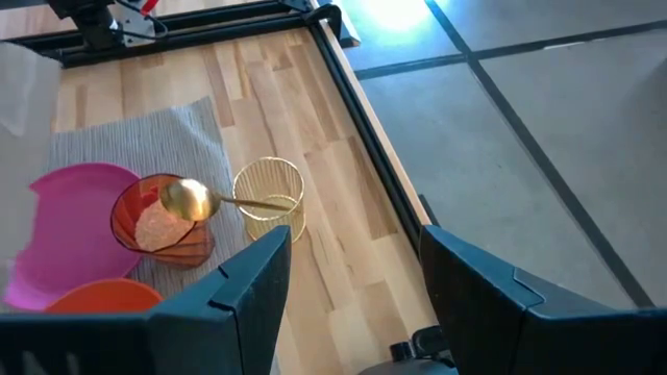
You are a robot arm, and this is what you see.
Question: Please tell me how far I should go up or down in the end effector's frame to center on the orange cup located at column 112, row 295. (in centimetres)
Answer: Go 17.9 centimetres down.

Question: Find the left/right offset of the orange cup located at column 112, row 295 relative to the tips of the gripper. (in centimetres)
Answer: 24.7 centimetres left, more or less.

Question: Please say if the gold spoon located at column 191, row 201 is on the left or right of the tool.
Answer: Hmm, left.

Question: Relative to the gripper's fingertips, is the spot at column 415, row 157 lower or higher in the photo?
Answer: The spot at column 415, row 157 is higher in the photo.

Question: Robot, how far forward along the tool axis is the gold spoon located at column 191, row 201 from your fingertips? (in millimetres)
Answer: Still 190 millimetres.

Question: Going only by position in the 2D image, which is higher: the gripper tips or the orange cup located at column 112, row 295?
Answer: In the 2D image, the gripper tips appear higher than the orange cup located at column 112, row 295.

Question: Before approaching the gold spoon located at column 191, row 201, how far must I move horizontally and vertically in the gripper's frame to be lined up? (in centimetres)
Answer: You'd move 14.0 centimetres left and 6.5 centimetres down.

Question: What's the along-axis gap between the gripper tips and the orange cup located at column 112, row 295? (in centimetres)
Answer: Approx. 20.0 centimetres.

